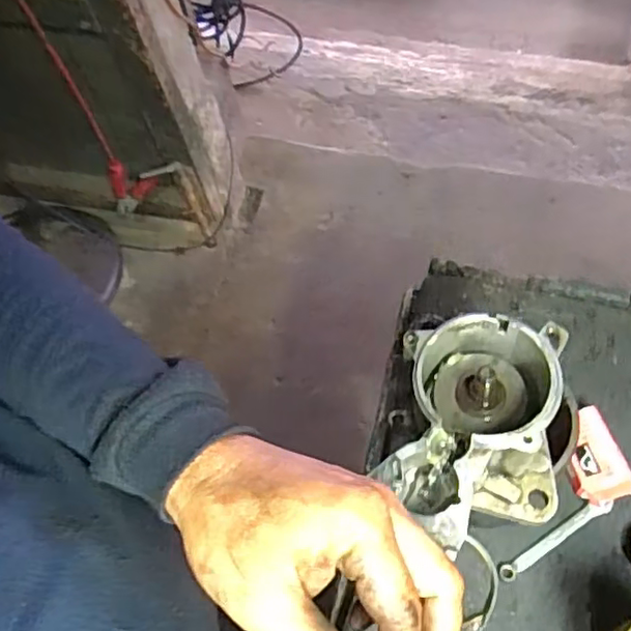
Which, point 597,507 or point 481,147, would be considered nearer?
point 597,507

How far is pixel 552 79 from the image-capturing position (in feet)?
7.43

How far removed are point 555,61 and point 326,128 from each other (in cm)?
115.2

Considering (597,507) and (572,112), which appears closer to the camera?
(597,507)

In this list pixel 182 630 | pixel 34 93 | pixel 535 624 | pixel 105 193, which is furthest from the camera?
pixel 105 193

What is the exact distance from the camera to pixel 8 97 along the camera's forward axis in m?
1.31

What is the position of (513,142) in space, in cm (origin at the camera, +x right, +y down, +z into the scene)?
(56.0, -47.3, 183.8)

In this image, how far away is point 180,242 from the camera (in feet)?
5.03

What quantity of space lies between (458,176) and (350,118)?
1.482ft

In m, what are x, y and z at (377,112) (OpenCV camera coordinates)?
(0.187, -0.558, 1.906)

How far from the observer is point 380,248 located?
1517 millimetres

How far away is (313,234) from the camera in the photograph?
1.53 m

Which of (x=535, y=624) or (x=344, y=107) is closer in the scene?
(x=535, y=624)

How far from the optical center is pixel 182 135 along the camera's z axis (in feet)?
4.26

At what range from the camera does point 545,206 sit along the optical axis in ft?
4.89

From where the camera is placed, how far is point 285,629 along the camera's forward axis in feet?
0.81

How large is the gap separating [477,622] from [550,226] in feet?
3.93

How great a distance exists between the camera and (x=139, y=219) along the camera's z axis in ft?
5.06

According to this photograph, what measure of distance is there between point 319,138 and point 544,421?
63.79 inches

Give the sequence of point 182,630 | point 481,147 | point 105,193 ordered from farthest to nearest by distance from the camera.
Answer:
point 481,147, point 105,193, point 182,630

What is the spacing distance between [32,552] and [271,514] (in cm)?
9.9

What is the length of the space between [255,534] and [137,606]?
85mm

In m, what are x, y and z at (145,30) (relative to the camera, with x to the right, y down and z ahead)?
(-0.255, -0.433, 1.109)
